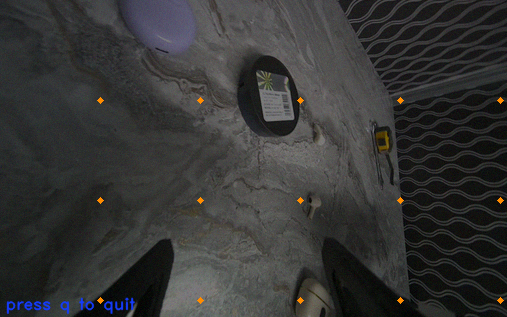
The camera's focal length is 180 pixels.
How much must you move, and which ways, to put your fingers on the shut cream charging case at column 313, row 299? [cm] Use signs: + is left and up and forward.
[-7, -14, 5]
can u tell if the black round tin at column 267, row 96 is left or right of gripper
right
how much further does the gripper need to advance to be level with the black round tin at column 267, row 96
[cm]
12
